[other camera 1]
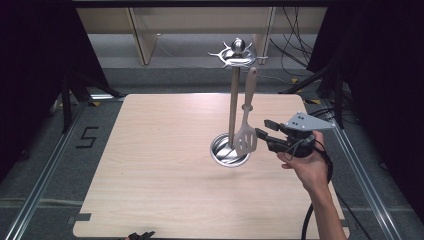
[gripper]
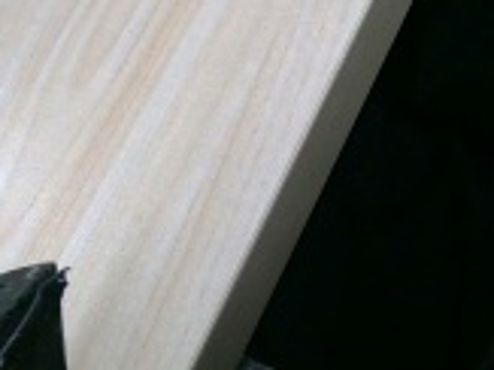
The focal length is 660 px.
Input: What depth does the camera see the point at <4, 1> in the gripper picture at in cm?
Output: about 19.3 centimeters
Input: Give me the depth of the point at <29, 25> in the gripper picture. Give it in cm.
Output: about 18.4 centimeters
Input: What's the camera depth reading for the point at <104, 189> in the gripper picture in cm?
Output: about 15.1 centimeters
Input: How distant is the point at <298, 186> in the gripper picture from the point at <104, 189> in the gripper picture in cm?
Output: about 4.5 centimeters
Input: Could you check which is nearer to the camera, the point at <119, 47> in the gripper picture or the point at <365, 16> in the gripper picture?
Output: the point at <365, 16> in the gripper picture
